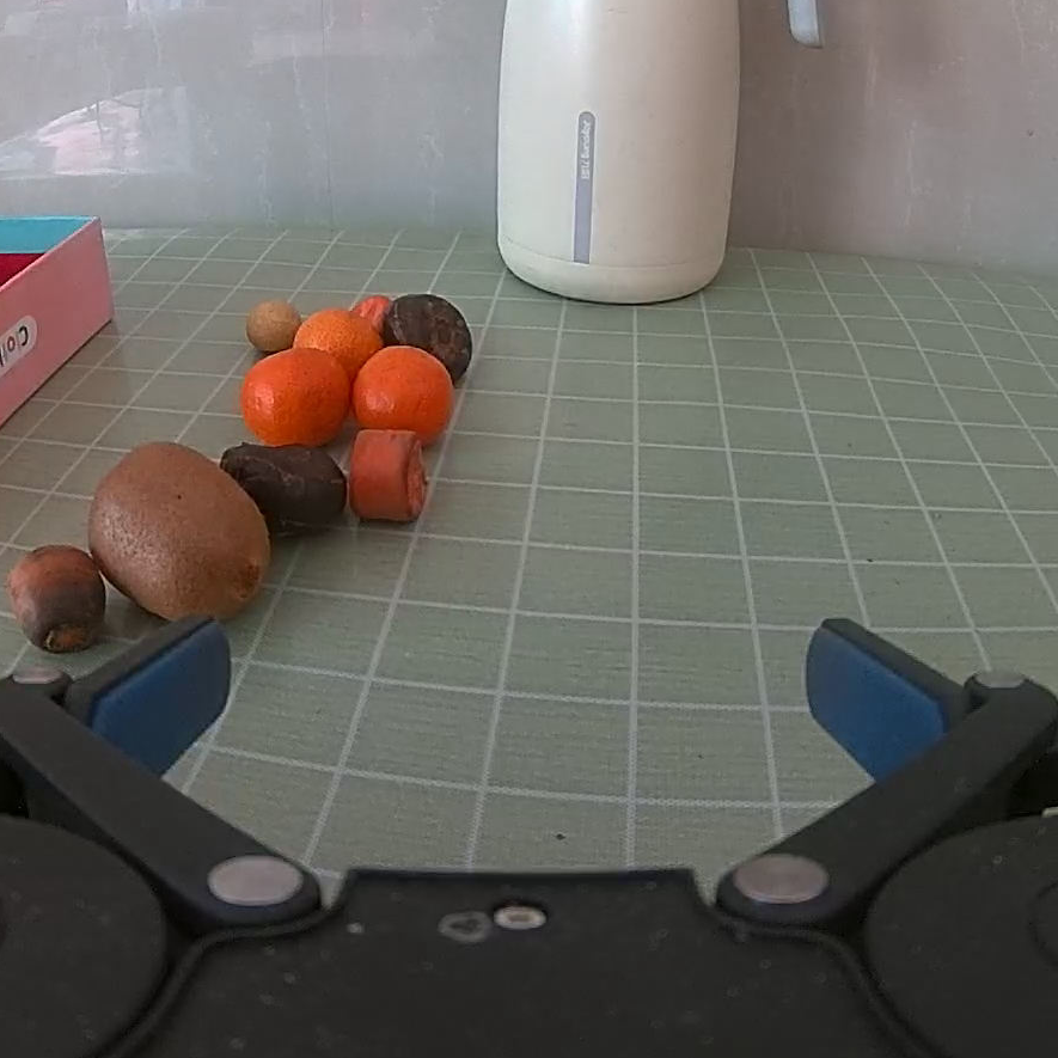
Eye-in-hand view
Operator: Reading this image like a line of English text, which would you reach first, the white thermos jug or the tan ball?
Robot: the tan ball
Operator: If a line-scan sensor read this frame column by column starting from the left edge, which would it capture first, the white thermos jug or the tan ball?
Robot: the tan ball
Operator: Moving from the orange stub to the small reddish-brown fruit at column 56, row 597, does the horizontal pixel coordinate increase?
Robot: no
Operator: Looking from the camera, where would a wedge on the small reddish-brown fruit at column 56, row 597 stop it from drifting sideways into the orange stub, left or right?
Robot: right
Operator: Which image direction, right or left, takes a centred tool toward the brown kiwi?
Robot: left
